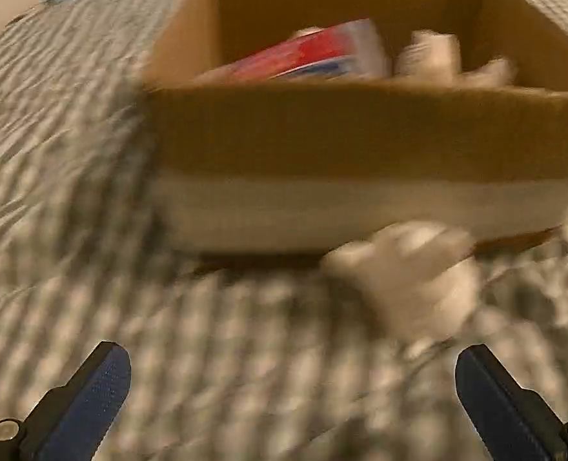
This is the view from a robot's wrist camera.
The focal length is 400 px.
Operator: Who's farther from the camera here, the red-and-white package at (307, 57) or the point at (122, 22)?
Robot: The point at (122, 22) is more distant.
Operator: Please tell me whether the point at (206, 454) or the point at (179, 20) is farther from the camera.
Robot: The point at (179, 20).
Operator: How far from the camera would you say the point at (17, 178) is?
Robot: It's 253 millimetres away.
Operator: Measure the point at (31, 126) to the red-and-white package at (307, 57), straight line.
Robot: ~273 millimetres
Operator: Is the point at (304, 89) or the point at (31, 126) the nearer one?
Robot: The point at (304, 89).
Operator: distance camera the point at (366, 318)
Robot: Approximately 174 millimetres.
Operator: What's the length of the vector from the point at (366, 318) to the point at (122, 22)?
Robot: Roughly 466 millimetres.
